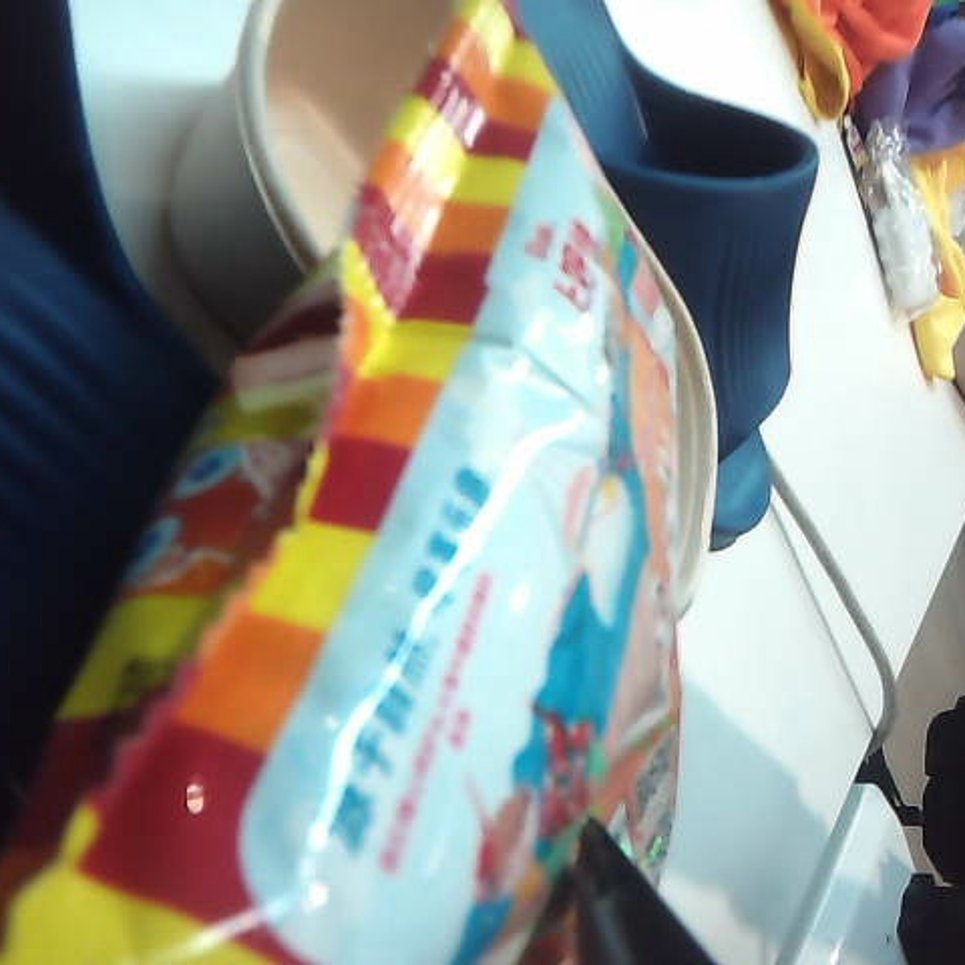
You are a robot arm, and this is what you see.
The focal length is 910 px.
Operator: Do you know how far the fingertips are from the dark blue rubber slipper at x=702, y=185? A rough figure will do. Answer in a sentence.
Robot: From the end effector fingertips to the dark blue rubber slipper at x=702, y=185 it is 234 mm.
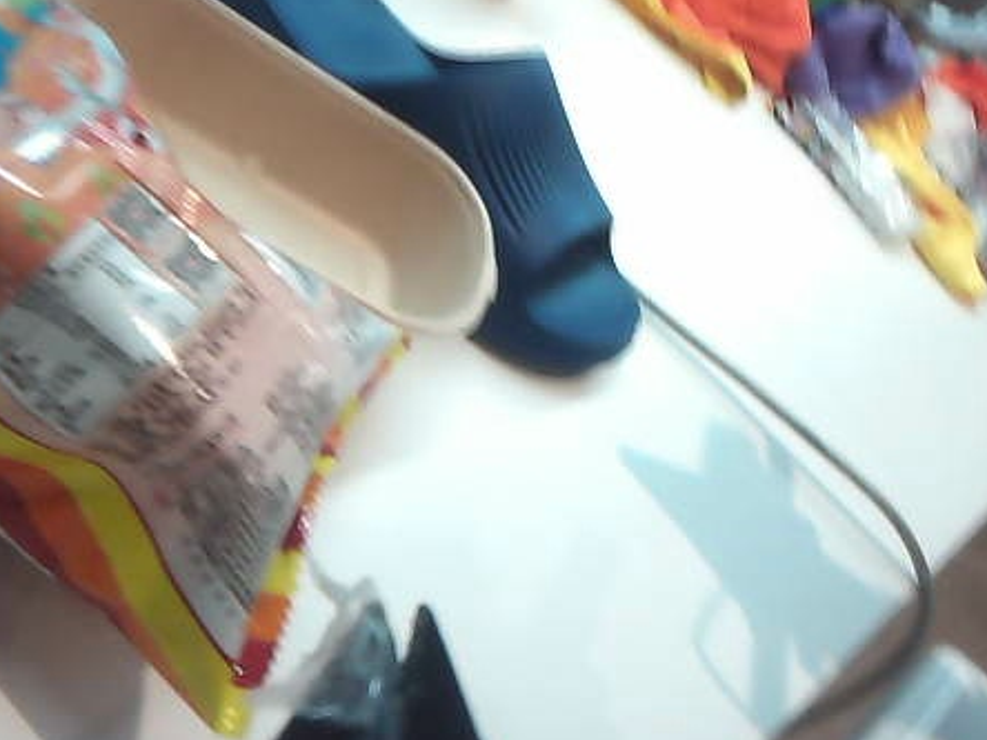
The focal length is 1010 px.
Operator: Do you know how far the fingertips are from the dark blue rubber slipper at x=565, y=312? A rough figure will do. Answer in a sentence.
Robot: From the end effector fingertips to the dark blue rubber slipper at x=565, y=312 it is 355 mm.
